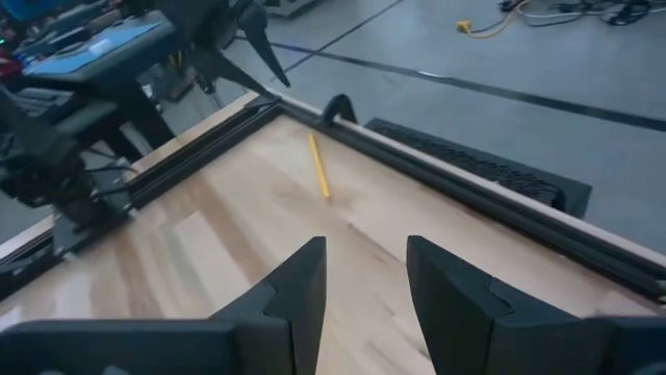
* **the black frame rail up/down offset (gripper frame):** 10 centimetres down
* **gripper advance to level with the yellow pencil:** 44 centimetres
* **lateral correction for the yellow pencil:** left
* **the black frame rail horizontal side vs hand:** right
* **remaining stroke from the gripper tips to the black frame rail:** 13 centimetres
